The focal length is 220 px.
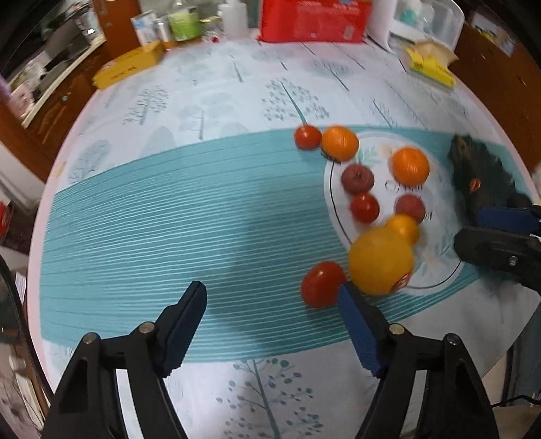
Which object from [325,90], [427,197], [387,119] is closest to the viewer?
[427,197]

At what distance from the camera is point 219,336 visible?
0.490 ft

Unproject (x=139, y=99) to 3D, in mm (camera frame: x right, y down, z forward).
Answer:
(-233, -219, 291)

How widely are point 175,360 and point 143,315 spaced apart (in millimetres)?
122

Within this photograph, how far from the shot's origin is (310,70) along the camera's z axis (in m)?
0.305

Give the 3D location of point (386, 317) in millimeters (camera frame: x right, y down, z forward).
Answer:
(100, 83, 152)

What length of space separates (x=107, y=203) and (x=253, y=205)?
0.178 metres

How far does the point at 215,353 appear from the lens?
0.143 metres

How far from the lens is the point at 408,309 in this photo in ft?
0.503

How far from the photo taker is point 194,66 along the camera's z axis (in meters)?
0.327

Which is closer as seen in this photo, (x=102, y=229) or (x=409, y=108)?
(x=102, y=229)

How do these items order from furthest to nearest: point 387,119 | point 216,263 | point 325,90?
point 325,90 > point 387,119 > point 216,263

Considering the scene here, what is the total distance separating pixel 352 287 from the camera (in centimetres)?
10.2

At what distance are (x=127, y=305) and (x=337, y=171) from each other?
245mm

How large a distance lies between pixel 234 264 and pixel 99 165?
24.9 cm

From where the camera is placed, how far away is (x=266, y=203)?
197 mm

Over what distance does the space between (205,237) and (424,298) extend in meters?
0.213

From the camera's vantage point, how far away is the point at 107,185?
213 mm

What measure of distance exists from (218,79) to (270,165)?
0.703 feet

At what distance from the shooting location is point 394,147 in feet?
0.755

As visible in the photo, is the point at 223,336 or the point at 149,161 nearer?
the point at 223,336

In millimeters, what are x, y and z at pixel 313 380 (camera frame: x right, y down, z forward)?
(34, 126, 134)
